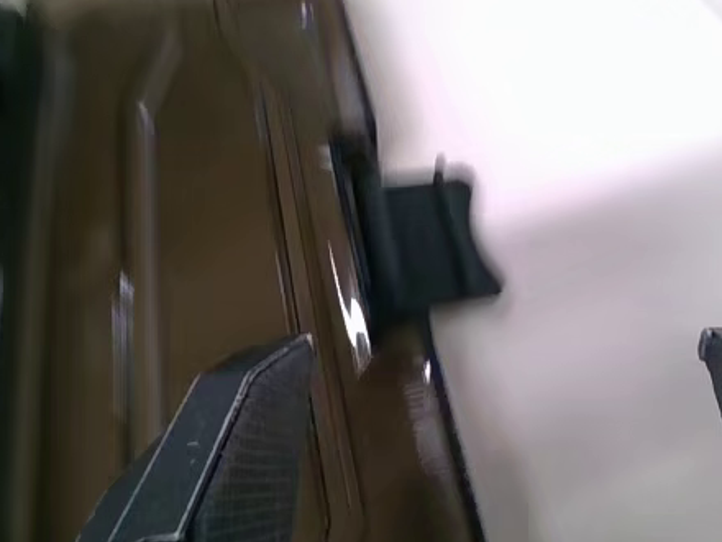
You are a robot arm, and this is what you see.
In camera coordinates, the lid at pixel <179, 253> has a depth of 143 millimeters.
From the look of it, pixel <120, 9> is 189 millimeters from the camera.
The range from the camera to pixel <688, 174> is 155 millimeters.
Along the depth axis, pixel <92, 0> lies beyond pixel <494, 399> by 66 millimeters.
The estimated depth of pixel <447, 483> from the camera is 115 millimeters.
The depth at pixel <335, 480> is 116 millimeters.
